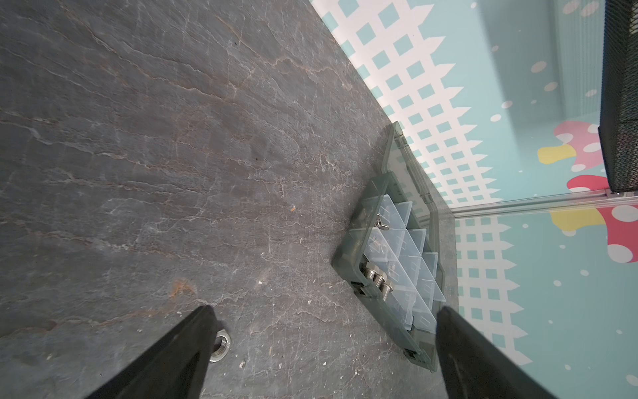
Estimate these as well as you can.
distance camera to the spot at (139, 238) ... 17 cm
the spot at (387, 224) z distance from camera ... 40 cm
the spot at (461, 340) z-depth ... 8 cm
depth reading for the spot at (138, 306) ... 17 cm
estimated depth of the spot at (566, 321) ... 59 cm
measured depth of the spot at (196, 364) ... 9 cm
